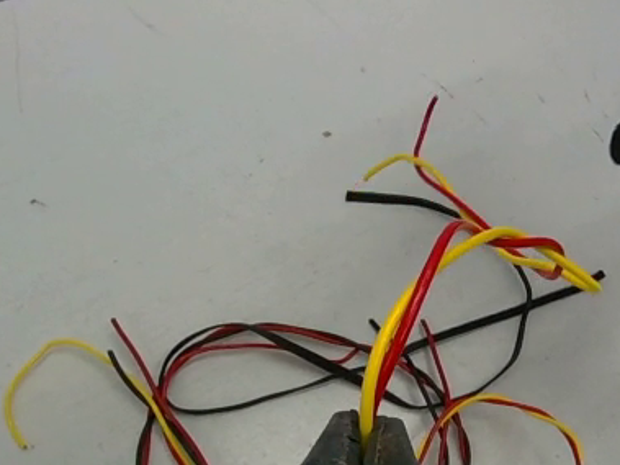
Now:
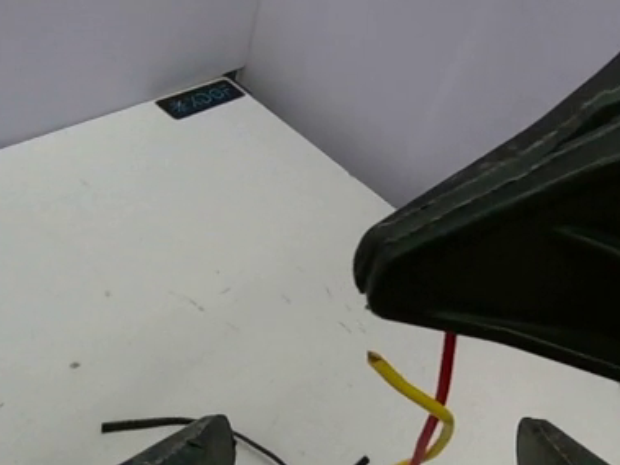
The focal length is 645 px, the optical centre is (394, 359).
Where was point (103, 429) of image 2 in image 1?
[348, 198]
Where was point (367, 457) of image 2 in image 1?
[602, 272]
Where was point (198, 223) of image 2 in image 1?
[459, 7]
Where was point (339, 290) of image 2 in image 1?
[598, 96]
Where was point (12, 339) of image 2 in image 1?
[274, 102]
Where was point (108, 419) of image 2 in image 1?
[353, 189]
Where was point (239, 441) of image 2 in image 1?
[473, 232]
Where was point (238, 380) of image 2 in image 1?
[479, 173]
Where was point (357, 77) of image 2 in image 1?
out of view
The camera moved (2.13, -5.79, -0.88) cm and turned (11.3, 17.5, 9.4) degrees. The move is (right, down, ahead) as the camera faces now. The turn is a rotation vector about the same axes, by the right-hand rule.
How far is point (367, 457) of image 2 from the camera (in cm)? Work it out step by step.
Same point in image 1: (602, 272)
Lens distortion: small
With the camera's turn undone = (602, 272) rotated by (-11.3, -17.5, -9.4) degrees = (392, 386)
Parallax in y = 386 - 457 = -71 px
Pixels from centre = 386 - 359 = 27 px
Depth = (focal length * move down - pixels from centre * move ahead) / parallax = (645 * (-5.79) - 27 * (-0.88)) / (-71) = (-3734.55 - (-23.76)) / (-71) = -3710.79 / (-71) = 52.3 cm
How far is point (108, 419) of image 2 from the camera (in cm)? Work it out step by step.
Same point in image 1: (353, 189)
Lens distortion: small
With the camera's turn undone = (353, 189) rotated by (-11.3, -17.5, -9.4) degrees = (131, 339)
Parallax in y = 339 - 419 = -80 px
Pixels from centre = 339 - 359 = -20 px
Depth = (focal length * move down - pixels from centre * move ahead) / parallax = (645 * (-5.79) - (-20) * (-0.88)) / (-80) = (-3734.55 - 17.6) / (-80) = -3752.15 / (-80) = 46.9 cm
